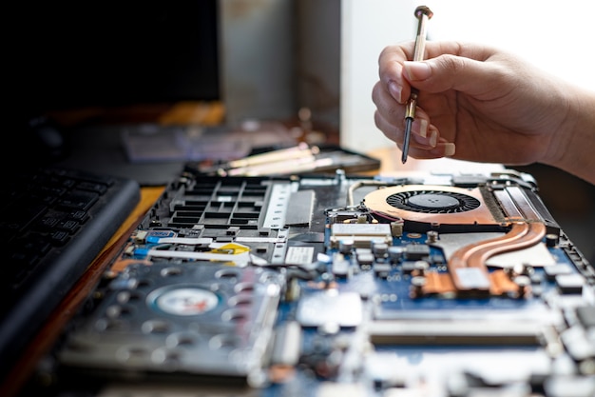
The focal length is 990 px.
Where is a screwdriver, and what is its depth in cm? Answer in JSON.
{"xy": [418, 55], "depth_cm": 61.1}
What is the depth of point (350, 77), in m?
0.777
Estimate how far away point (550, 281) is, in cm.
46.0
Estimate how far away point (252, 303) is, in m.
0.438
